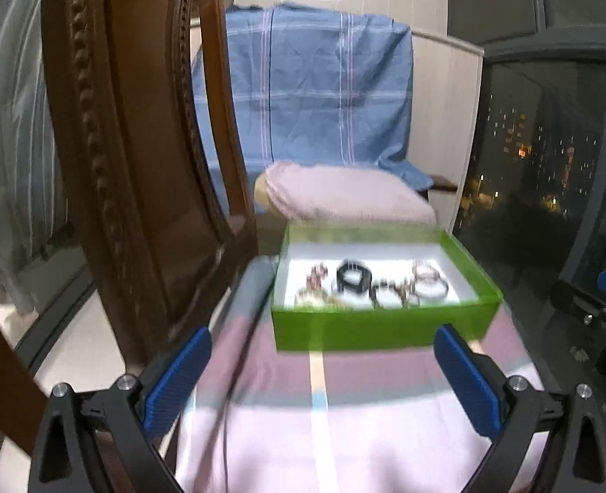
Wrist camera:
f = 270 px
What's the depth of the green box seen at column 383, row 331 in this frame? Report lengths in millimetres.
Approximately 273mm.

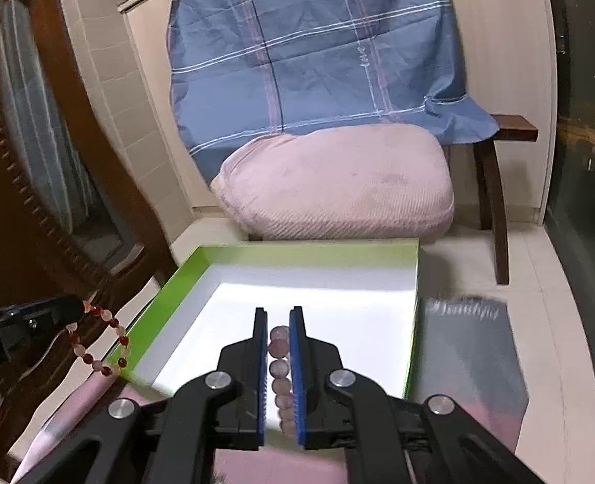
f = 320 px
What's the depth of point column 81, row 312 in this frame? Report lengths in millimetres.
Approximately 164mm.

